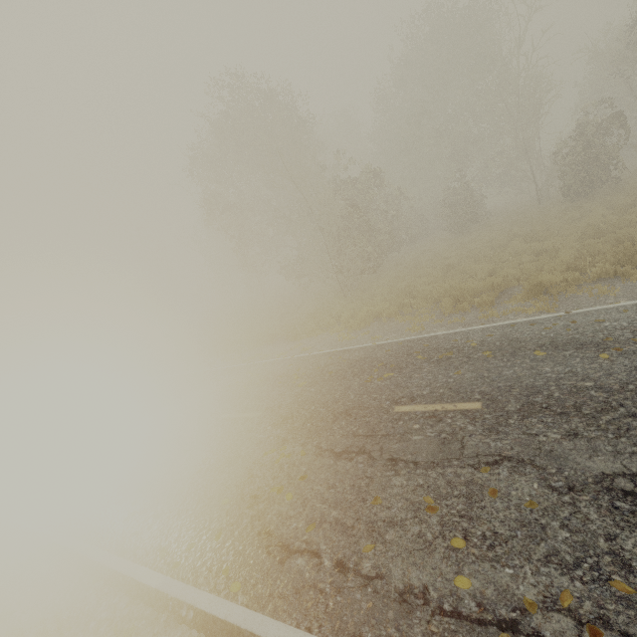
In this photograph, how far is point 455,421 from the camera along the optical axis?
5.16m

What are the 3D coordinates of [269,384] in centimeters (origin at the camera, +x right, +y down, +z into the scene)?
(-148, 199, 959)

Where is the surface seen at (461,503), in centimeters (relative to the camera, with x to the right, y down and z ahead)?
(173, 223, 386)

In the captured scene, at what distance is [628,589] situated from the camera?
263cm

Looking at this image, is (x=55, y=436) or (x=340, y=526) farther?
(x=55, y=436)

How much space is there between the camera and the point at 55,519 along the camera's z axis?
7020 mm

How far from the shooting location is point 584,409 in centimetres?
445

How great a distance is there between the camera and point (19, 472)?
9.51 m

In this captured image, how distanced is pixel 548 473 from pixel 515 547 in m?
1.05

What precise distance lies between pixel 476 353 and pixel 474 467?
328cm

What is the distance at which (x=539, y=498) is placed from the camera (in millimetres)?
3564

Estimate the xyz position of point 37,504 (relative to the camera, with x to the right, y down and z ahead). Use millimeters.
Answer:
(-7062, 4662, 8000)

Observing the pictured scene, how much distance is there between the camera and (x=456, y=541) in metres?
3.47

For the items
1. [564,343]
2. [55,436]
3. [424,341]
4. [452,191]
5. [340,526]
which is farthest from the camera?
[452,191]

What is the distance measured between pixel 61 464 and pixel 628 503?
13.1m

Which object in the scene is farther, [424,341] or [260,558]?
[424,341]

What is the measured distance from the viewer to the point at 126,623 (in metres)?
4.22

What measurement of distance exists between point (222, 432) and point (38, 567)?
12.8 ft

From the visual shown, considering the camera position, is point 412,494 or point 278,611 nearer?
point 278,611

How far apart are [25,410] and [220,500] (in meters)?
23.1

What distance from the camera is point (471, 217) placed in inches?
895

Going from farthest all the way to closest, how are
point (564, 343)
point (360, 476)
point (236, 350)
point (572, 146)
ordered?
1. point (572, 146)
2. point (236, 350)
3. point (564, 343)
4. point (360, 476)
